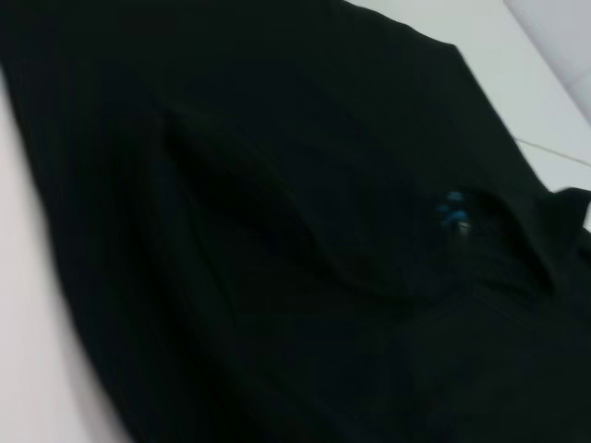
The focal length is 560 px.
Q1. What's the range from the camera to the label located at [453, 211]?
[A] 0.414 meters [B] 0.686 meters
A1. A

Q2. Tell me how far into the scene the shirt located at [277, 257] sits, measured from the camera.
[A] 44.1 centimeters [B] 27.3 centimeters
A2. B

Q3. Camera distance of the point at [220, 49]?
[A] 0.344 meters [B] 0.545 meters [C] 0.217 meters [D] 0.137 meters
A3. A

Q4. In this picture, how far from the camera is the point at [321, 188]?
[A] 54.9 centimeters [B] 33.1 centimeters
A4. B

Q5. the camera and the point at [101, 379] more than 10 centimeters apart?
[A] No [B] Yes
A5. B

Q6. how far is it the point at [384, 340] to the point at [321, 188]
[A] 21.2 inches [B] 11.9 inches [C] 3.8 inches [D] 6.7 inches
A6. C

